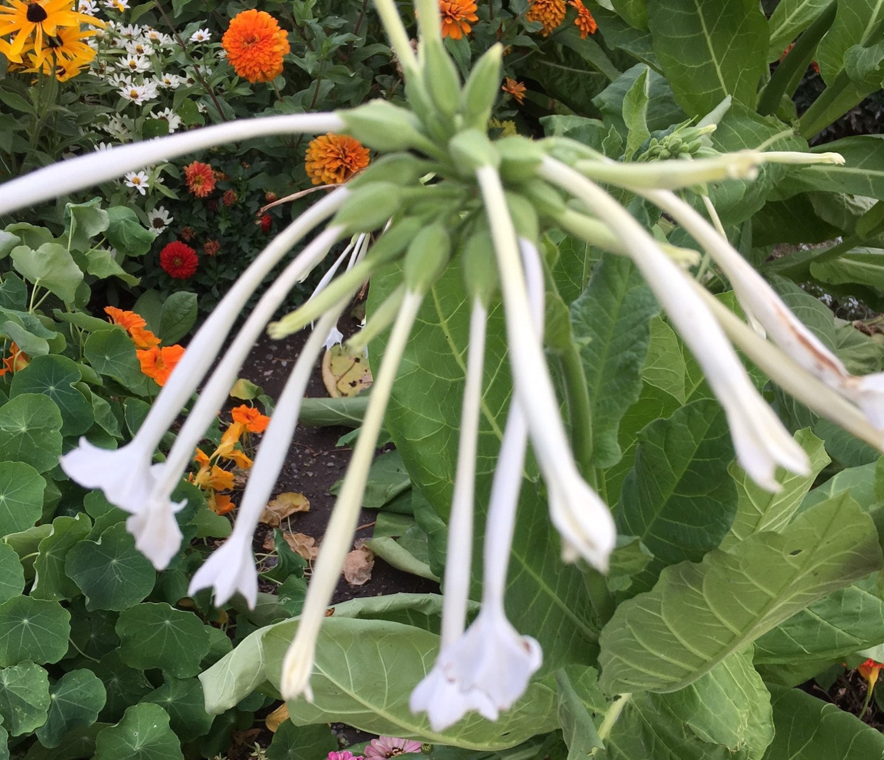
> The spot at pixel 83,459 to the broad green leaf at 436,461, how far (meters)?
0.181 m
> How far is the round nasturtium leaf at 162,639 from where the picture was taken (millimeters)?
565 mm, roughly.
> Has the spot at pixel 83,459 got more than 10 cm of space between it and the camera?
Yes
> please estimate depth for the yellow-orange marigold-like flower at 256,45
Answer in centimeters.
Around 77.8 cm.
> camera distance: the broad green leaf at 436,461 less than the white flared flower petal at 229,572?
No
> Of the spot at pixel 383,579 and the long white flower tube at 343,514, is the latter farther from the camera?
No
